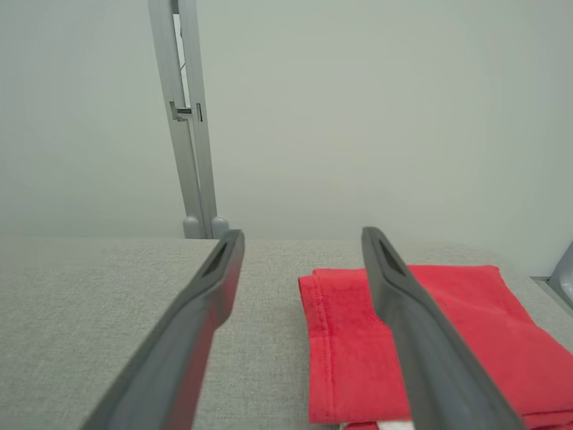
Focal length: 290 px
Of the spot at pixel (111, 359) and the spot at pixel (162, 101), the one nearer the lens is the spot at pixel (111, 359).
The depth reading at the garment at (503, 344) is 22 cm.
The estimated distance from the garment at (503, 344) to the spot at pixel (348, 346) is 12 cm.
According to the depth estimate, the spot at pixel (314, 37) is 53 cm from the camera.
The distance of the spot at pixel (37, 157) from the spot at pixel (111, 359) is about 62 cm.
